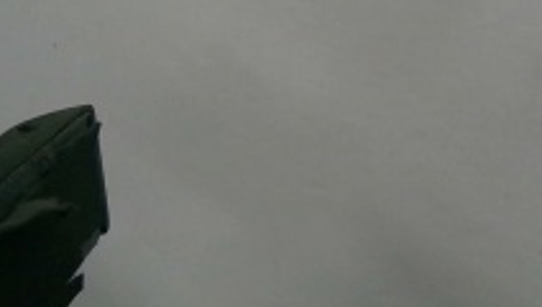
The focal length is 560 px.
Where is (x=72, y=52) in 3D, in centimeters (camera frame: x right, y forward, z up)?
(-6.7, 19.5, 3.5)

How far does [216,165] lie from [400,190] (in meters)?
0.06

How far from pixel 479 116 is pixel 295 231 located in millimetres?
67

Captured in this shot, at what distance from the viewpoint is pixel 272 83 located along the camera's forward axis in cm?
18.1

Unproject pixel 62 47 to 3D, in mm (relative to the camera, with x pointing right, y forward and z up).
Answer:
(-71, 196, 37)

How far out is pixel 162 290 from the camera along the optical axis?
0.17m

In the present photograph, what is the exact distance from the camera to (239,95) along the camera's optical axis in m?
0.18

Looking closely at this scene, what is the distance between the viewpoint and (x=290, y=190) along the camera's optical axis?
0.556 feet

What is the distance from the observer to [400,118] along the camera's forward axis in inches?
6.76

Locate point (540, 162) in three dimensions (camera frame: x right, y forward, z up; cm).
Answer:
(8.1, 16.2, -0.3)

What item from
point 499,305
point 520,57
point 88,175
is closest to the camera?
point 88,175

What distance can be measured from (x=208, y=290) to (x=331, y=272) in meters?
0.04

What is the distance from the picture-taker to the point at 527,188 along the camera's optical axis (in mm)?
160

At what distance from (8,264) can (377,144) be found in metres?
0.12

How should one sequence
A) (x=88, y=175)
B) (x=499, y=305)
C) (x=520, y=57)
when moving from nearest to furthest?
(x=88, y=175)
(x=499, y=305)
(x=520, y=57)

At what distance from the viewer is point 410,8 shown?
0.603 feet

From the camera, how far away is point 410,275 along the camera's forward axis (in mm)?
157

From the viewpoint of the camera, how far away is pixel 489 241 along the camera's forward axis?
6.16 inches

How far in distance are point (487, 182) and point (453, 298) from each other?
0.04m

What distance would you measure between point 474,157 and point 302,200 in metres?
0.05

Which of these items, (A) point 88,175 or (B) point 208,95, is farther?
(B) point 208,95

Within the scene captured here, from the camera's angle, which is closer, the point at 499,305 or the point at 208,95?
the point at 499,305

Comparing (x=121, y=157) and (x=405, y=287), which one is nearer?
(x=405, y=287)
